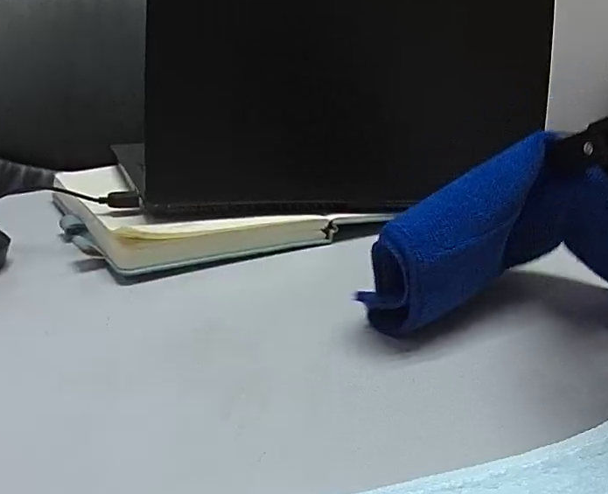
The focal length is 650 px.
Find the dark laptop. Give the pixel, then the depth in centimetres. column 341, row 42, 42cm
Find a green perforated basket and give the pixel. I don't see a green perforated basket.
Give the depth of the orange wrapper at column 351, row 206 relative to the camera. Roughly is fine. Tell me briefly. I can't find the orange wrapper in this picture.
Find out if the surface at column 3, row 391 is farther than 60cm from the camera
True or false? false
